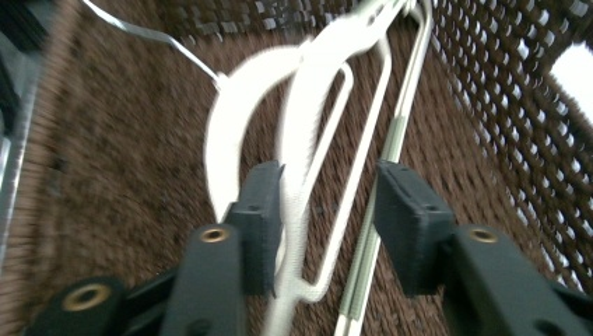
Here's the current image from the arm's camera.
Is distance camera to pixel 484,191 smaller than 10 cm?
No.
